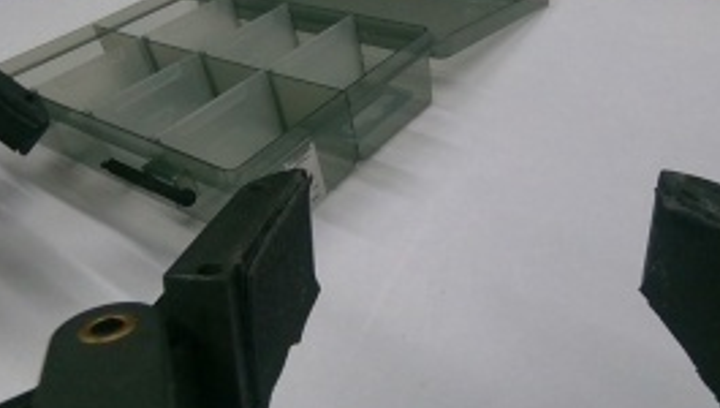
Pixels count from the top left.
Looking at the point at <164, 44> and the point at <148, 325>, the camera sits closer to the point at <148, 325>.
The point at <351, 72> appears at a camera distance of 31.9 cm.
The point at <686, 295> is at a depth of 8.6 cm.
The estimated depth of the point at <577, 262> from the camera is 20.9 cm.
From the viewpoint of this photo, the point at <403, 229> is 23.9 cm away.
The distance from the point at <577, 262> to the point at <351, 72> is 16.6 cm.
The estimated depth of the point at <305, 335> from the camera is 20.8 cm.
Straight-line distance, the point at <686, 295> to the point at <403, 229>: 15.7 cm.
